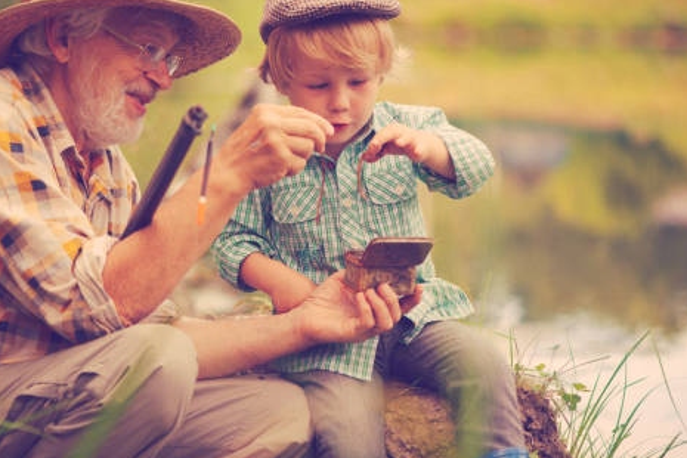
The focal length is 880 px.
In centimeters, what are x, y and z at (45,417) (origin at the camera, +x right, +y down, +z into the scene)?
(-69, 44, 201)

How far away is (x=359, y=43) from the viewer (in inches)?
96.8

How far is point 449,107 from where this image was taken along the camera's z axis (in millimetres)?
14354

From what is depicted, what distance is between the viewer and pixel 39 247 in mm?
1977

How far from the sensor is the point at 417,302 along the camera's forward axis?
2382mm

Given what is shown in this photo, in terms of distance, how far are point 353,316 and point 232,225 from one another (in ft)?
1.73

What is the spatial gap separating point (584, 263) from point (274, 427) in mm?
5847

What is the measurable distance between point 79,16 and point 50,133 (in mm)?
345

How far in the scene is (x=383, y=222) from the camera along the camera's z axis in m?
2.60

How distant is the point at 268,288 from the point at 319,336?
0.83ft

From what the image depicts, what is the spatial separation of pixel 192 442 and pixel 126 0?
1.17 m

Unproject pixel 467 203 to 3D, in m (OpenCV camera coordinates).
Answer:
(0.77, -0.16, 5.46)

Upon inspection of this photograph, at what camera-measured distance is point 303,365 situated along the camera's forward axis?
2.43 metres

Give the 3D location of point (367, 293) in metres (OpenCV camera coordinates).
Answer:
(0.06, 0.16, 2.24)

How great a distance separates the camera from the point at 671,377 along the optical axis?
14.6 ft

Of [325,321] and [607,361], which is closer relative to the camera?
[325,321]

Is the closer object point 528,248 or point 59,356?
point 59,356

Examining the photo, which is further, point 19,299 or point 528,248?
point 528,248

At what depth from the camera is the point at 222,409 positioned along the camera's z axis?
222 cm

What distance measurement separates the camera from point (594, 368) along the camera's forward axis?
397cm

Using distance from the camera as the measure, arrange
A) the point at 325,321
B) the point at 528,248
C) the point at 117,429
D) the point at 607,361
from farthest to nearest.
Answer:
the point at 528,248 > the point at 607,361 > the point at 325,321 > the point at 117,429

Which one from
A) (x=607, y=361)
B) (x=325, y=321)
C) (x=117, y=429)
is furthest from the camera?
(x=607, y=361)

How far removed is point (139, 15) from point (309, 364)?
108 centimetres
